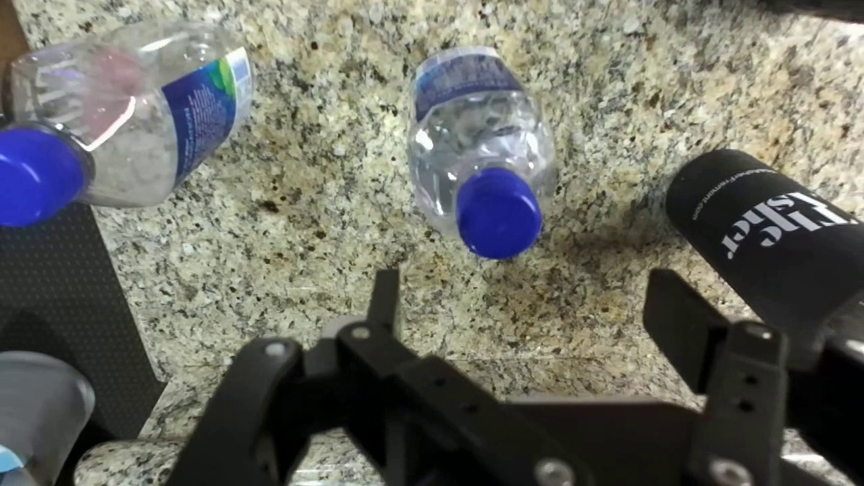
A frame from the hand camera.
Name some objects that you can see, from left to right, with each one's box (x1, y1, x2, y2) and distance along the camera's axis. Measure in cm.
- clear plastic bottle: [0, 21, 253, 226], 19.1 cm
- black textured mat: [0, 205, 165, 453], 142.0 cm
- clear plastic bottle: [408, 47, 557, 259], 19.0 cm
- black cylindrical bottle: [666, 150, 864, 370], 25.2 cm

